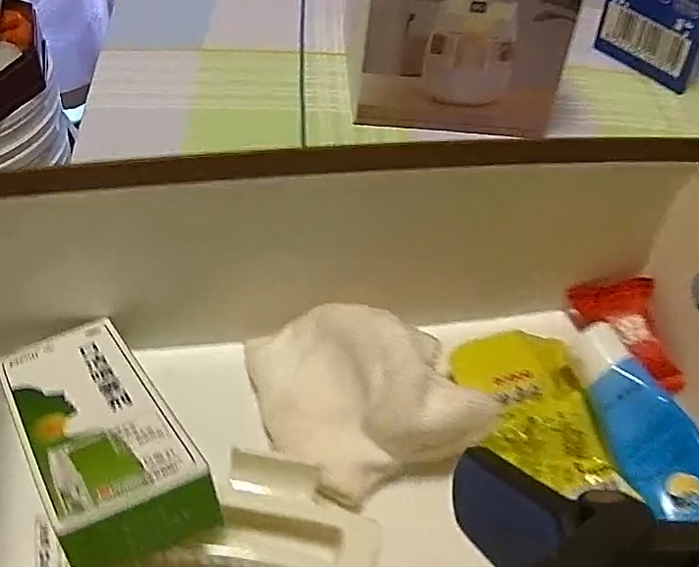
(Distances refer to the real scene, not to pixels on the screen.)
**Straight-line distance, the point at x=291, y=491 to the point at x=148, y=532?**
The distance is about 6.0cm.

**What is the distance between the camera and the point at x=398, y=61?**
Approximately 42.0cm.

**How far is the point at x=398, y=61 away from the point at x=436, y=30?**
Roughly 3.0cm in a straight line.

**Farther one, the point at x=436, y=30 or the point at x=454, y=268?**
It's the point at x=436, y=30.

